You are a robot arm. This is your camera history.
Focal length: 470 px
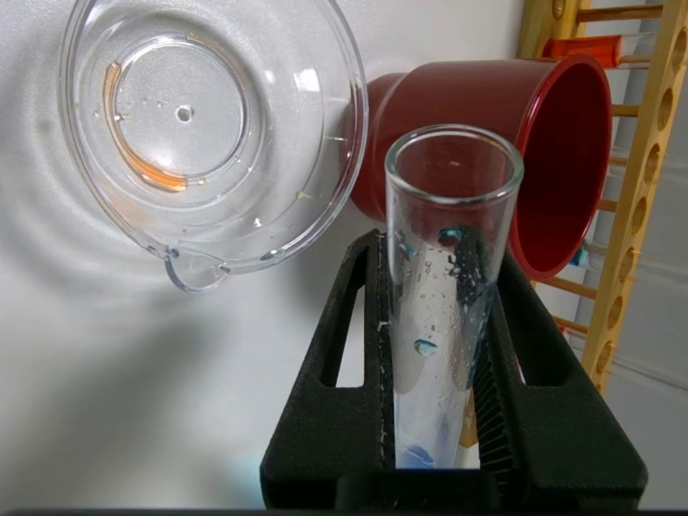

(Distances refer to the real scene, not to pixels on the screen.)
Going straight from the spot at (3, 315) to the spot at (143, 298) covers 38 mm.
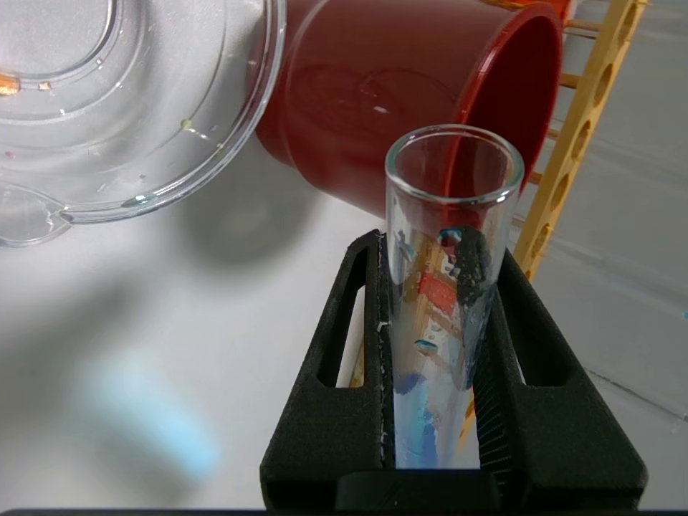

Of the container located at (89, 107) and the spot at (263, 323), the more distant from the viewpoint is the spot at (263, 323).
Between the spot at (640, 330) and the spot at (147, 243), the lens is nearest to the spot at (147, 243).
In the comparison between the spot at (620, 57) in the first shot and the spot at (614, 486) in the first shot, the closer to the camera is the spot at (614, 486) in the first shot.
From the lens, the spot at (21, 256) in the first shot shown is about 137 mm away.
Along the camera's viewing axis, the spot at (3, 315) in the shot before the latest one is 137 mm out.
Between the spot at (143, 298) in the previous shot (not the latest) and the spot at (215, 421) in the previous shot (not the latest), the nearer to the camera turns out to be the spot at (143, 298) in the previous shot (not the latest).
